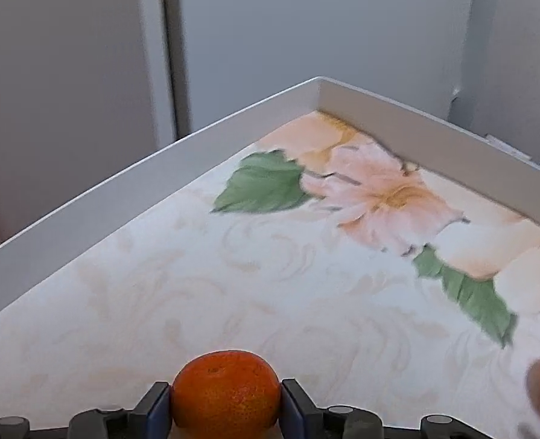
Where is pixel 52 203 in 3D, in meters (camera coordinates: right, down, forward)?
(-0.310, -0.031, 0.599)

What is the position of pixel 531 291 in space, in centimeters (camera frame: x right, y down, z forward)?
(14.5, 3.4, 21.7)

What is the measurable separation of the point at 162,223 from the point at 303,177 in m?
0.096

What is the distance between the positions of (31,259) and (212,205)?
0.347 ft

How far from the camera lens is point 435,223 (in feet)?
0.843

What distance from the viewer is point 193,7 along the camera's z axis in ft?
0.983

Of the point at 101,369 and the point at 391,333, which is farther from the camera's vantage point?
the point at 391,333

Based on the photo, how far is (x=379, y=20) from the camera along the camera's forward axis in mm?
559

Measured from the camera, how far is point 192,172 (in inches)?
10.36

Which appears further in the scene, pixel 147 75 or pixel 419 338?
pixel 147 75

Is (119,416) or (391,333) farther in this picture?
(391,333)

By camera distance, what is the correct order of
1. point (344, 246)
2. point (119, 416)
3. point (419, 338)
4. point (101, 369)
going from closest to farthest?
point (119, 416)
point (101, 369)
point (419, 338)
point (344, 246)

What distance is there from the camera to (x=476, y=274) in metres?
0.226

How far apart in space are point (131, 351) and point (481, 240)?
20.2 centimetres

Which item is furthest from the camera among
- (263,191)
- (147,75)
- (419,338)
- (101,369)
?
(147,75)

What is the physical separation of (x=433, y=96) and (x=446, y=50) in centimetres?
11.1

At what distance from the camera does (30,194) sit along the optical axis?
0.654 metres

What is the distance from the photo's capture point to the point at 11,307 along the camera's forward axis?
18.7 cm

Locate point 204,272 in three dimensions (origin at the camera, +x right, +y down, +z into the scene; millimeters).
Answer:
(-32, 26, 219)

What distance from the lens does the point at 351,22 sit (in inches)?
19.50

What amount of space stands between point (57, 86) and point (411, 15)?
53.8cm

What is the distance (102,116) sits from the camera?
0.372 meters

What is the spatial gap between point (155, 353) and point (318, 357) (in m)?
0.069
